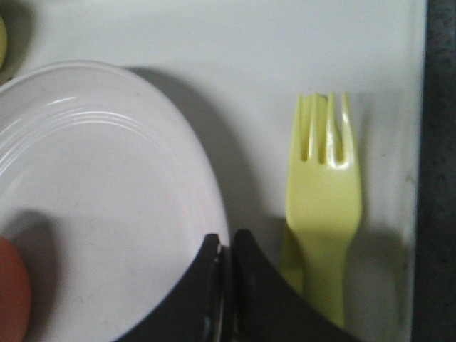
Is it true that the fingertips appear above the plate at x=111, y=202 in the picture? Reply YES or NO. NO.
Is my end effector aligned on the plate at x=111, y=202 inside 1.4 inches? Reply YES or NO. NO.
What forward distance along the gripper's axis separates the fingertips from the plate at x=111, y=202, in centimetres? 4.2
